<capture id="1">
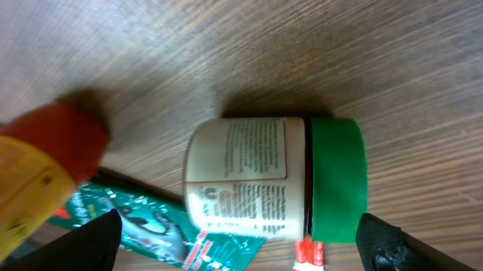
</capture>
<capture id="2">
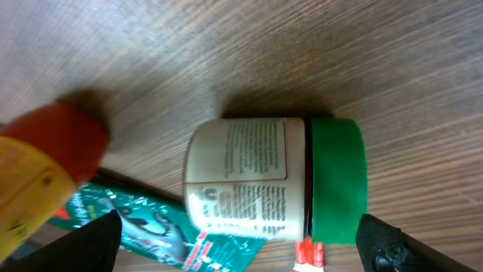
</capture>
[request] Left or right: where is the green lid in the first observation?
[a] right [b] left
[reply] a
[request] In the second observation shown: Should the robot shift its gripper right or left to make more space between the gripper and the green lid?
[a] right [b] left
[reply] b
